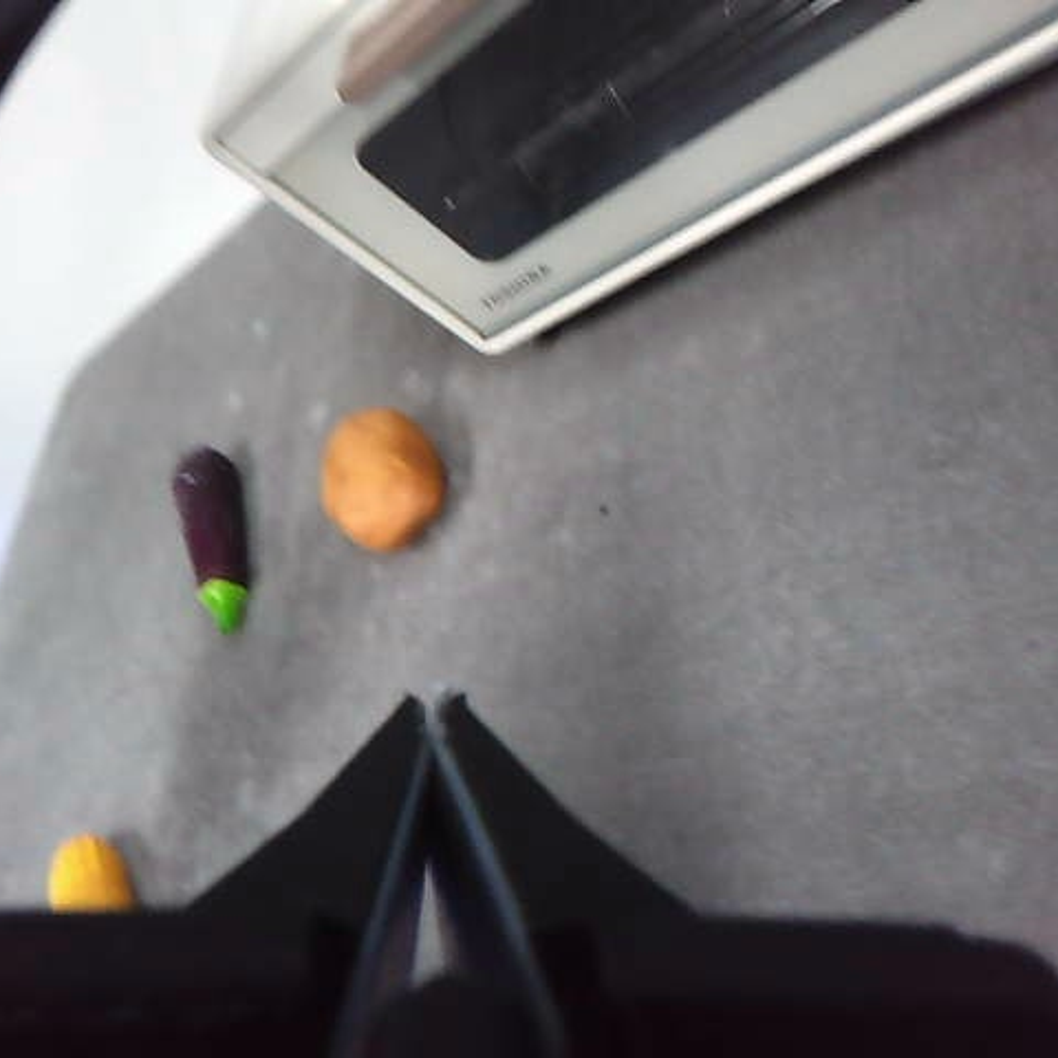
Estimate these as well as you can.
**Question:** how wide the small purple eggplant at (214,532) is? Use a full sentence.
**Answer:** The small purple eggplant at (214,532) is approximately 1.5 inches in width.

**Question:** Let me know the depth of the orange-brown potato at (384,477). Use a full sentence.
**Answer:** Seen from the camera, the orange-brown potato at (384,477) lies at a depth of 19.3 inches.

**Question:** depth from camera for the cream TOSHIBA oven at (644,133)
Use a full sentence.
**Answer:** Seen from the camera, the cream TOSHIBA oven at (644,133) lies at a depth of 15.3 inches.

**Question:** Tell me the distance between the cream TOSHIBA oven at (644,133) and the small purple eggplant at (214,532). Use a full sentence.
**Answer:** The direct distance between the cream TOSHIBA oven at (644,133) and the small purple eggplant at (214,532) works out to 14.8 inches.

